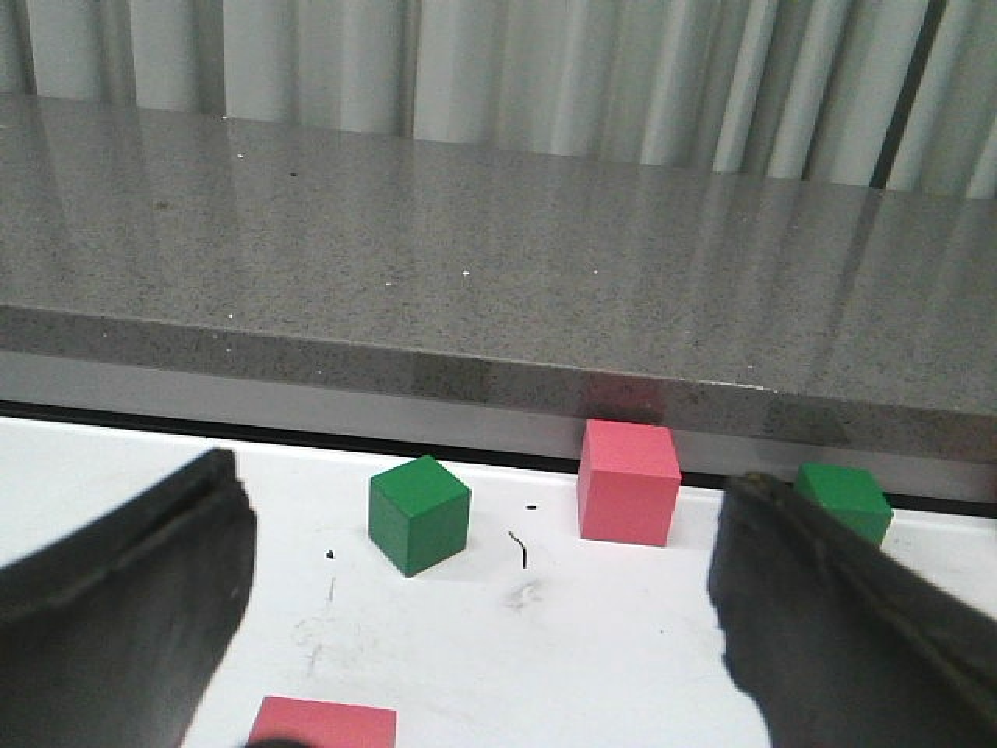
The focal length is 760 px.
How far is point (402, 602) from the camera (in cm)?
46.8
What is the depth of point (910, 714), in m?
0.072
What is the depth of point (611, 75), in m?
1.120
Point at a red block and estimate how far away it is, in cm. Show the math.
Pixel: (628, 471)
Endpoints: (622, 542), (635, 424)
Size in pixels = √((635 - 622)² + (542 - 424)²) = 119 px
True size ≈ 8.2 cm
Distance from the camera = focal length × true size / size in pixels = 760 × 8.2 / 119 = 52.4 cm
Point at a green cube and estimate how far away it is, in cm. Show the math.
Pixel: (421, 505)
Endpoints: (397, 468), (442, 558)
Size in pixels = √((442 - 397)² + (558 - 468)²) = 101 px
True size ≈ 6.5 cm
Distance from the camera = focal length × true size / size in pixels = 760 × 6.5 / 101 = 48.9 cm
